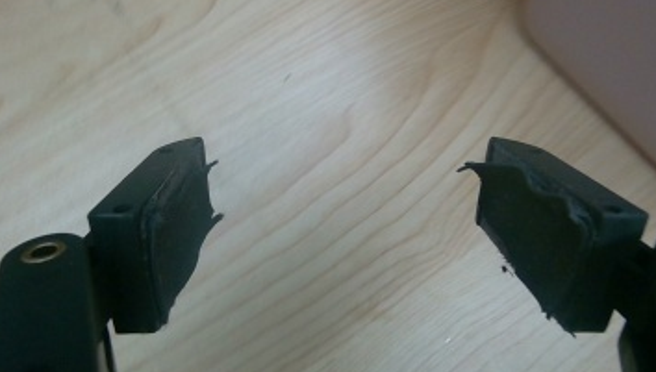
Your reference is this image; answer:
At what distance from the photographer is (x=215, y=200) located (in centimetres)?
17.4

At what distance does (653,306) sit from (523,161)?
36 mm

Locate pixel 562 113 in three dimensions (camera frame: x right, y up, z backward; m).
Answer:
(0.116, 0.036, -0.201)

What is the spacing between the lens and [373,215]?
178 mm

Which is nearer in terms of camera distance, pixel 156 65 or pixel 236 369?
pixel 236 369

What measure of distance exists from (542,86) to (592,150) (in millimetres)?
40

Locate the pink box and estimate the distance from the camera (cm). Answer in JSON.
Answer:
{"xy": [629, 56], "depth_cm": 17.2}

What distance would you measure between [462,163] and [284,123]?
85 millimetres

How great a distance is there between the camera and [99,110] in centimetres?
18.2

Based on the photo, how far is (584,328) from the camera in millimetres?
80

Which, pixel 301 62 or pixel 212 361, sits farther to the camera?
pixel 301 62

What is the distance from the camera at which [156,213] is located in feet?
0.244

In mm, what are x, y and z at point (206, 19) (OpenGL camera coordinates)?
(-62, 85, -201)

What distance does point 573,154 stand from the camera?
19.4 centimetres

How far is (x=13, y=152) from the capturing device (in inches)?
6.83

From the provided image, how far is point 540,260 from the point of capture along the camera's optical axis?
0.279 feet

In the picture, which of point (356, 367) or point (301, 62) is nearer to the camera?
point (356, 367)

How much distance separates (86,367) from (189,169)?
0.049m
